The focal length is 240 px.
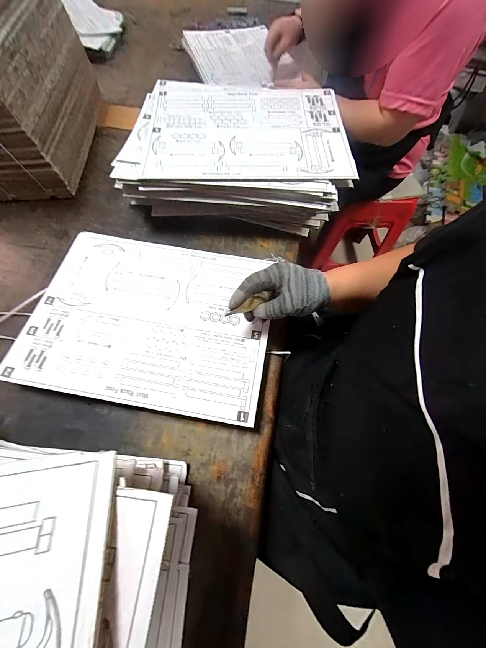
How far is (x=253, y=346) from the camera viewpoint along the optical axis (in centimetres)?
37.6

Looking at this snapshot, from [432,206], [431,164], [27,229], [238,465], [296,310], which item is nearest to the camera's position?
[296,310]

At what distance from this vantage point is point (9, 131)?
0.415 m

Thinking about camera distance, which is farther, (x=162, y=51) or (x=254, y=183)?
(x=162, y=51)

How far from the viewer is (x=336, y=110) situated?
49.3 centimetres

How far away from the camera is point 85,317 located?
396 millimetres

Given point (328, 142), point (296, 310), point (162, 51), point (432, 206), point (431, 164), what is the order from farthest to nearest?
1. point (431, 164)
2. point (432, 206)
3. point (162, 51)
4. point (328, 142)
5. point (296, 310)

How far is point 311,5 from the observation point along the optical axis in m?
0.507

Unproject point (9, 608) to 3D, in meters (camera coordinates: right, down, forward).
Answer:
(-0.124, 0.151, 0.132)

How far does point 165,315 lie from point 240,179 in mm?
266

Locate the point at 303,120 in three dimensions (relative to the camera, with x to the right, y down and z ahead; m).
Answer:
(0.122, -0.413, 0.482)

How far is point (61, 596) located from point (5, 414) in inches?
13.75

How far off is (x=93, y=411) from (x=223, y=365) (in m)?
0.211

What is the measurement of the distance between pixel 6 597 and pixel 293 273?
0.332m

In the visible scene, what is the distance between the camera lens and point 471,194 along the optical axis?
1.240m

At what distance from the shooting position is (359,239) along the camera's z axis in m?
1.429

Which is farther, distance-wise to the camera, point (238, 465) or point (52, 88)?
point (52, 88)

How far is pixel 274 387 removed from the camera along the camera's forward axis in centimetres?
39.0

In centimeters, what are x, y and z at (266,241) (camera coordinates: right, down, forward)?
(5.0, -17.1, 50.1)

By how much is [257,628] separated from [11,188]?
1500 mm

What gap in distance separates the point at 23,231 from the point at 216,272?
436 mm

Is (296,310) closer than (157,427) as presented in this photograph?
Yes

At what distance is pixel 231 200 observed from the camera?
43.5 cm
